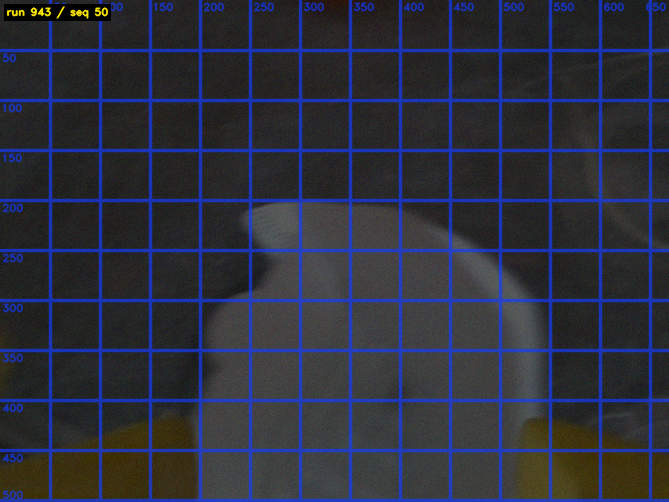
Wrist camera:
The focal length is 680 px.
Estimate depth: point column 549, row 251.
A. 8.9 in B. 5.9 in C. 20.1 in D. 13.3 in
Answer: D
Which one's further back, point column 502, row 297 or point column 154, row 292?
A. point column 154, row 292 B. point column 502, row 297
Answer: A
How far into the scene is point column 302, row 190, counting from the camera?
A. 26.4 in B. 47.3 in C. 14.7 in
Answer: C
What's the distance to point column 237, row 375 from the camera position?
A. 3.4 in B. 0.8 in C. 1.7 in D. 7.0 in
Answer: D
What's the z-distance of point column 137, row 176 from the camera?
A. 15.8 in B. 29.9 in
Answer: A
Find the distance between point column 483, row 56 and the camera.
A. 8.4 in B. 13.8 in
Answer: B
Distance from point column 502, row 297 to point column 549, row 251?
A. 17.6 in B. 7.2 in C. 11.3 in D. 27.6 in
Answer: B
